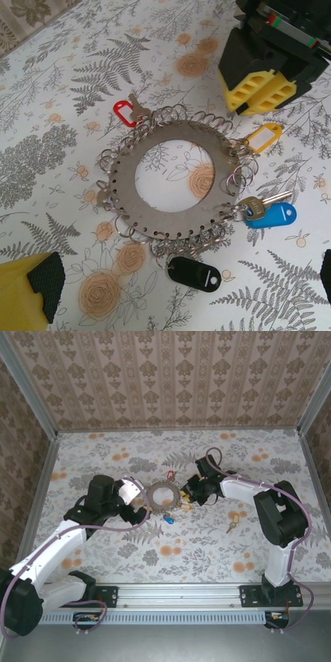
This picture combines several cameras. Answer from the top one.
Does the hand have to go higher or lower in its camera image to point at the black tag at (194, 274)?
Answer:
Down.
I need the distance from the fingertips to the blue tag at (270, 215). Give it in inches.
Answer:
6.8 in.
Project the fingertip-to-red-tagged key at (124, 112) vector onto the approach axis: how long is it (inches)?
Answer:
10.4 in.
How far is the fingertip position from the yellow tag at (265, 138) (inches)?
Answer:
8.8 in.
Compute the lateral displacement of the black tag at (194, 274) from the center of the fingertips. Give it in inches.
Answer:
0.2 in to the right.
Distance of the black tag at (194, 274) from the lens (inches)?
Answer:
9.3 in.
